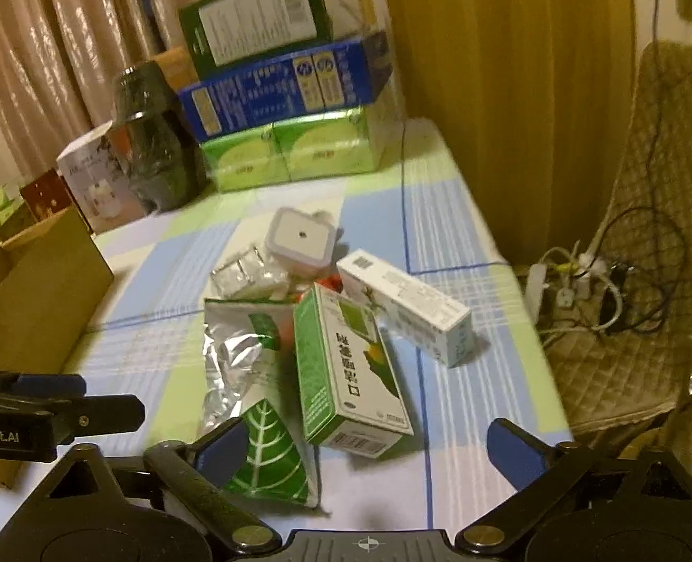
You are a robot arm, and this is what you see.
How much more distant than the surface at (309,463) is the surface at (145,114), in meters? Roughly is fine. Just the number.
0.28
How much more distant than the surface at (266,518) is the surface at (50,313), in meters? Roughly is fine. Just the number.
0.17
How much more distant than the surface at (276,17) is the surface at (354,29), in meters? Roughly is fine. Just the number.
0.10
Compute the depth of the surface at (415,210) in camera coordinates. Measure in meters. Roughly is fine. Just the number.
0.44
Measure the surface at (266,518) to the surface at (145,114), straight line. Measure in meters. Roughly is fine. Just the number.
0.56
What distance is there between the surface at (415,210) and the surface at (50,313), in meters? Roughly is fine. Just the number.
0.45
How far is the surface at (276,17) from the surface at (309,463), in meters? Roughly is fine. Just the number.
0.50
